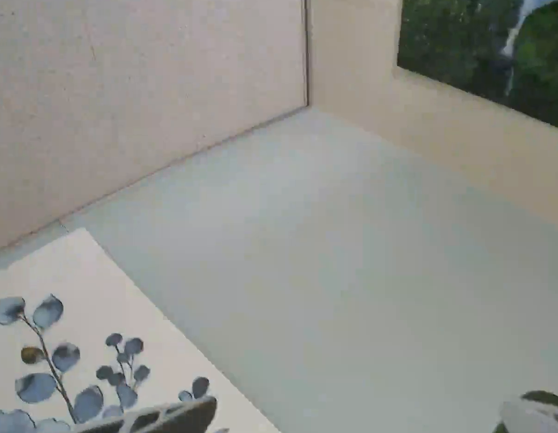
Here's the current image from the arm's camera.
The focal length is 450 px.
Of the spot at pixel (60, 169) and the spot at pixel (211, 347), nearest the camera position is the spot at pixel (211, 347).
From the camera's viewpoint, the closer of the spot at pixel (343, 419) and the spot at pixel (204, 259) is the spot at pixel (343, 419).
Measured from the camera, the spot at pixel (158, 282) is 1.3 m away.
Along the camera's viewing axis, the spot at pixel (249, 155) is 1.9 m out.
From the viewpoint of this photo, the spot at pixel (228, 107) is 1.9 m away.
